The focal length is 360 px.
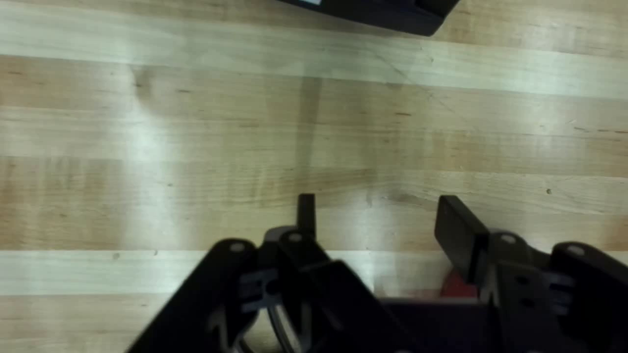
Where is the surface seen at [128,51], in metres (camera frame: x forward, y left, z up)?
(0.193, 0.100, 0.067)

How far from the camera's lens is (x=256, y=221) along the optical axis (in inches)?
8.55

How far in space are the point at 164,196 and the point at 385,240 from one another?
13.8 centimetres

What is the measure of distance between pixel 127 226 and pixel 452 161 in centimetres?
20.0

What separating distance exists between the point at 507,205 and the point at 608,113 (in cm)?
9.2

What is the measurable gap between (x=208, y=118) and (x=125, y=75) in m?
0.048

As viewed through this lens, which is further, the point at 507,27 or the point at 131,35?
the point at 507,27

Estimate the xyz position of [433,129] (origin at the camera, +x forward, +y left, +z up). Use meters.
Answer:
(0.225, -0.075, 0.029)

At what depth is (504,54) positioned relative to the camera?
0.224 meters

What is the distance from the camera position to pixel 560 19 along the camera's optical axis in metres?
0.227

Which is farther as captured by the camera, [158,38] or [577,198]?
[577,198]

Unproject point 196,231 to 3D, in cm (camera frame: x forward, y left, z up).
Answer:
(21.3, 7.0, -3.3)

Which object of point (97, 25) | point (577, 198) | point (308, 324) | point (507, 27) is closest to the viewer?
point (308, 324)

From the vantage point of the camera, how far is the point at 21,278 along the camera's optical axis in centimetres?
20.2

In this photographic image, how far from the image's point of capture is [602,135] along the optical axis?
242 mm

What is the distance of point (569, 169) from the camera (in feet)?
0.795

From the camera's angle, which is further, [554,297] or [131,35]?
[131,35]

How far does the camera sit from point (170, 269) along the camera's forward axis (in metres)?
0.214

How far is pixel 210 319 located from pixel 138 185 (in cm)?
14.5

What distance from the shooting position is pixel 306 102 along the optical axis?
0.692 ft

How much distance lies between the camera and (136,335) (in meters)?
0.216

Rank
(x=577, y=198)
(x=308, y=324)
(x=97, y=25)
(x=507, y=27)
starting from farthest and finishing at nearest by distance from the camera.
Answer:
(x=577, y=198) > (x=507, y=27) > (x=97, y=25) > (x=308, y=324)

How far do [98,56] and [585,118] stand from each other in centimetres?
29.9
